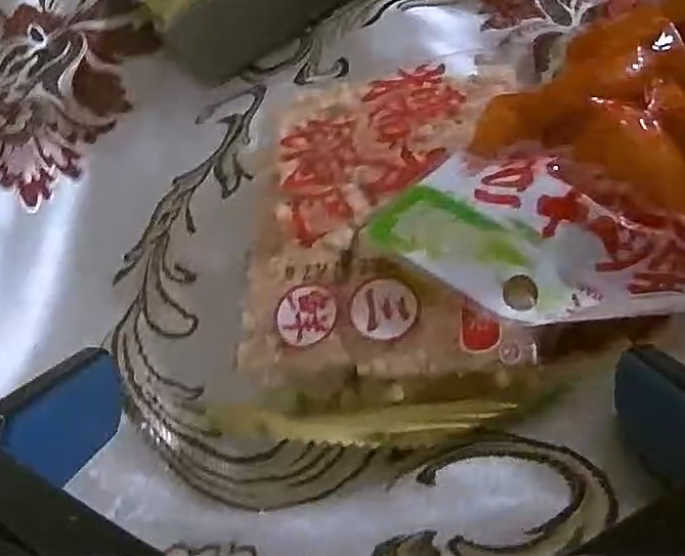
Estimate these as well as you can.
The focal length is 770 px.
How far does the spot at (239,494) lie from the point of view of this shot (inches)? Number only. 7.0
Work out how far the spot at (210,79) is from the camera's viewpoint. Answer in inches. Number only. 12.0
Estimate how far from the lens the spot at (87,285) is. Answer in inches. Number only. 9.2
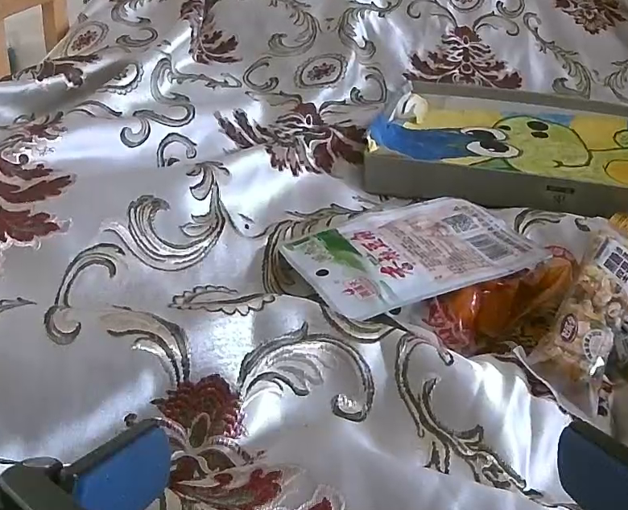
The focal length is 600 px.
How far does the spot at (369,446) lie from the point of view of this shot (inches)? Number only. 10.3
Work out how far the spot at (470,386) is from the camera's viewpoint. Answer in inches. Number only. 11.1
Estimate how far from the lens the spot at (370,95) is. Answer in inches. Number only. 28.0
